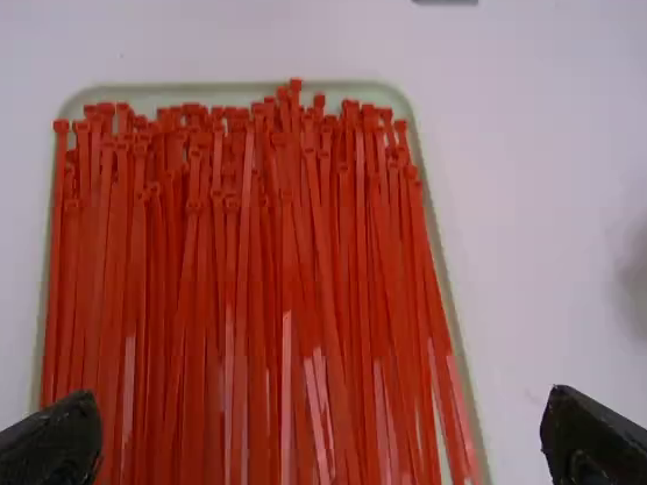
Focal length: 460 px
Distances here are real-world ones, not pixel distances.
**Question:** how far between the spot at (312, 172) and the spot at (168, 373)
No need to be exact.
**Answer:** That's roughly 16 centimeters.

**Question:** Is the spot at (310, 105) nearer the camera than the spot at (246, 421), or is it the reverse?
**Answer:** The spot at (246, 421) is closer.

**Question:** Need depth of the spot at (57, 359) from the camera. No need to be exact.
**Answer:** Somewhere near 27 centimeters.

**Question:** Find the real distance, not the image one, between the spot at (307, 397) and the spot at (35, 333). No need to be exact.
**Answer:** 17 centimeters

